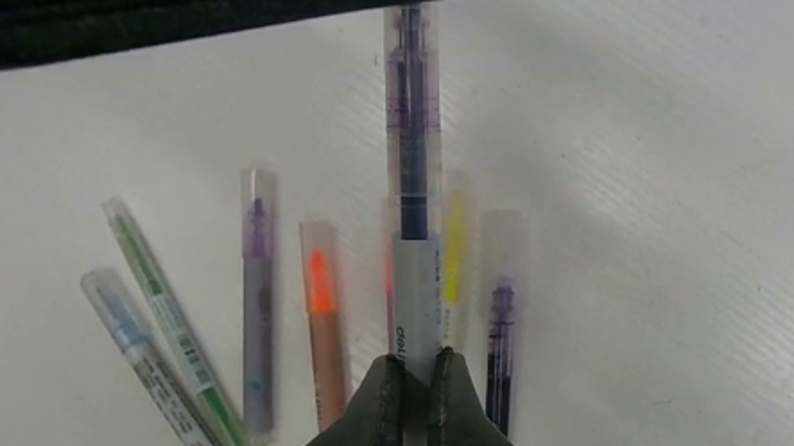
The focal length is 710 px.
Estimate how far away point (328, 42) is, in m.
0.305
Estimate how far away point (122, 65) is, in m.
0.331
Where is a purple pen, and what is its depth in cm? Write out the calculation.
Position in the image: (258, 183)
Opposite edges: (258, 169), (258, 445)
Apparent size = 445 - 169 = 276 px
Real size ≈ 11.9 cm
Depth = focal length * real size / apparent size = 710 * 11.9 / 276 = 30.6 cm
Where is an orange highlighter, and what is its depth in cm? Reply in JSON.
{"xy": [319, 237], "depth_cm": 29.8}
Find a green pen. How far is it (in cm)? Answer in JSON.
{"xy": [140, 257], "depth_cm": 32.0}
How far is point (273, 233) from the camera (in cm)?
30.7
